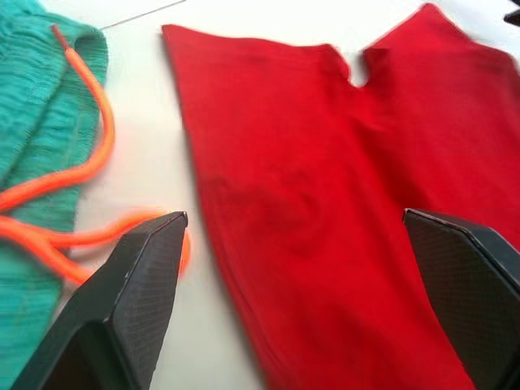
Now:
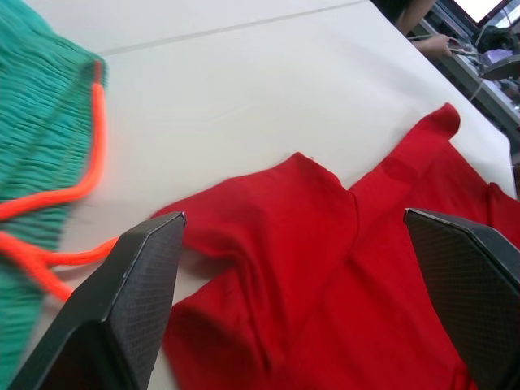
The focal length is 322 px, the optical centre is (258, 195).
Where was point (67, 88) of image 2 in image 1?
[64, 65]
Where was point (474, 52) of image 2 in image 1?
out of view
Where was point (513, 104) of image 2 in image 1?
out of view
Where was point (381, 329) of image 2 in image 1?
hidden
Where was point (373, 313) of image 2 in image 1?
hidden
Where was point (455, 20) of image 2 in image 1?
out of view
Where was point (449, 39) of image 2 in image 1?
out of view
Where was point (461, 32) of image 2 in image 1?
out of view
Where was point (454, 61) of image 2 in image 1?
out of view
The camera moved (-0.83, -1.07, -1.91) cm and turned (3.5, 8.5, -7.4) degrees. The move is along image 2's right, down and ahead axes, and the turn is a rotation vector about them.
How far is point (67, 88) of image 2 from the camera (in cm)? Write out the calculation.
Same point in image 1: (64, 65)
Lens distortion: small
Without the rotation = (64, 65) rotated by (-3.5, -8.5, 7.4) degrees = (18, 47)
Parallax in x = 18 - 67 = -49 px
Pixels from centre = 18 - 258 = -240 px
Depth = (focal length × move right - pixels from centre × move ahead) / parallax = (322 × (-0.83) - (-240) × (-1.91)) / (-49) = (-267.26 - 458.4) / (-49) = -725.66 / (-49) = 14.8 cm
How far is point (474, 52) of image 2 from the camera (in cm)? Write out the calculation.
Same point in image 1: out of view, so can't triangulate
Estimated depth ≈ 98.6 cm
